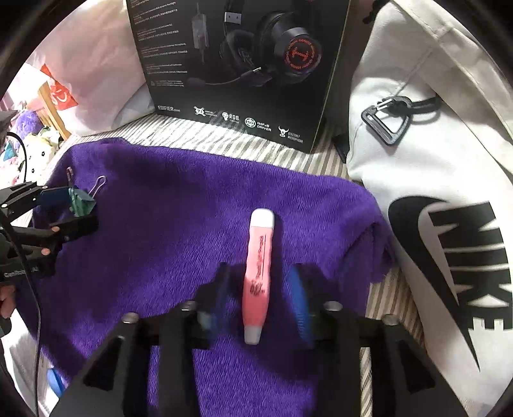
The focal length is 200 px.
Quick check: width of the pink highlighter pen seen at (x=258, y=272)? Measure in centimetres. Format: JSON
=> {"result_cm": 1.5}
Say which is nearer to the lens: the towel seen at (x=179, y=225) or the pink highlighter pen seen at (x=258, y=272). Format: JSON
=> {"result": "pink highlighter pen"}
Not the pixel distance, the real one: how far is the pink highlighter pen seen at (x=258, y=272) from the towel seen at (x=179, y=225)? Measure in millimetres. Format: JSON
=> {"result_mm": 72}
